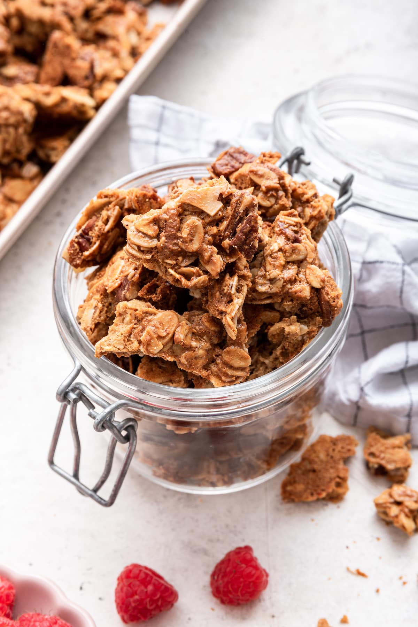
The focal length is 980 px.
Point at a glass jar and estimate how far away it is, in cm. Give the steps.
Pixel: (197, 416)
Opposite edges: (72, 373), (320, 408)
Size in pixels = sqrt((320 - 72)^2 + (408 - 373)^2) = 250 px
Real size: about 9.0 cm
Distance from the camera = focal length * real size / size in pixels = 980 * 9.0 / 250 = 35.3 cm
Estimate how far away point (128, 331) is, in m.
0.310
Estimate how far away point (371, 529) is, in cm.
40.0
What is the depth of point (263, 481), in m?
0.403
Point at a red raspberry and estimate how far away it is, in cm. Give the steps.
Pixel: (142, 594)
Opposite edges: (115, 593), (178, 595)
Size in pixels = sqrt((178 - 115)^2 + (595 - 593)^2) = 63 px
Real size: about 2.4 cm
Distance from the camera = focal length * real size / size in pixels = 980 * 2.4 / 63 = 37.3 cm
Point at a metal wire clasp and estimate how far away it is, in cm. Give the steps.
Pixel: (100, 424)
Opposite edges: (75, 363), (110, 504)
Size in pixels = sqrt((110 - 75)^2 + (504 - 363)^2) = 145 px
Real size: about 5.0 cm
Distance from the camera = focal length * real size / size in pixels = 980 * 5.0 / 145 = 33.8 cm
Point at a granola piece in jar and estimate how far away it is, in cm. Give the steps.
Pixel: (178, 341)
Opposite edges: (113, 323), (249, 361)
Size in pixels = sqrt((249 - 113)^2 + (361 - 323)^2) = 141 px
Real size: about 4.5 cm
Distance from the camera = focal length * real size / size in pixels = 980 * 4.5 / 141 = 31.3 cm
